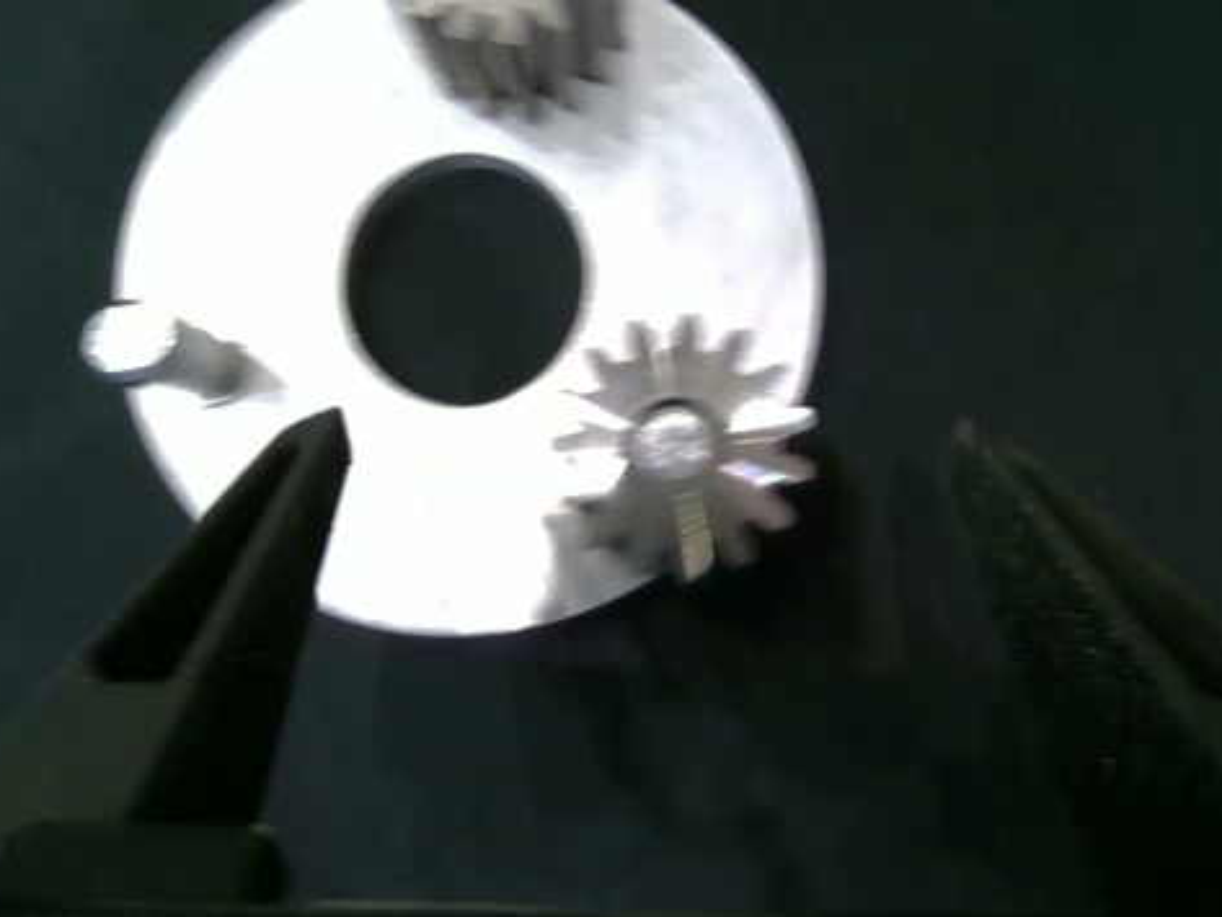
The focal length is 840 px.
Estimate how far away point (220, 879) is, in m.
0.061
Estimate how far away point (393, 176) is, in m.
0.164
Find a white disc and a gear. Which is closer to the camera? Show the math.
White disc: pixel (316, 112), depth ≈ 16.4 cm
Gear: pixel (685, 417), depth ≈ 12.5 cm
Depths: 12.5 < 16.4
Answer: gear
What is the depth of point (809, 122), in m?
0.168
